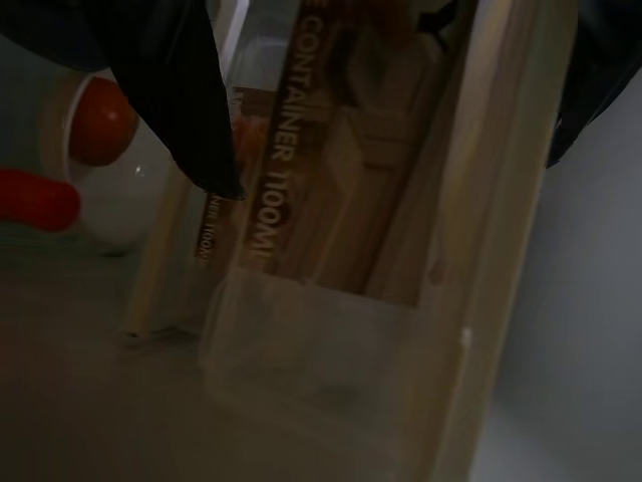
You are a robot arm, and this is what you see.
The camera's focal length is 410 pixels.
- In this picture, how far from the camera is pixel (x=169, y=26), in cm?
- It's roughly 6.3 cm from the lens.
- I want to know how far pixel (x=194, y=45) is from the camera. [cm]
- Maybe 6.6 cm.
- How far into the scene is pixel (x=439, y=448), counting from the camera, in cm?
- It's roughly 7.8 cm from the lens.
- need distance pixel (x=439, y=448) to pixel (x=169, y=26)
[cm]
- 8.8 cm
- Is pixel (x=480, y=150) in excess of 4 cm from the lens?
- yes
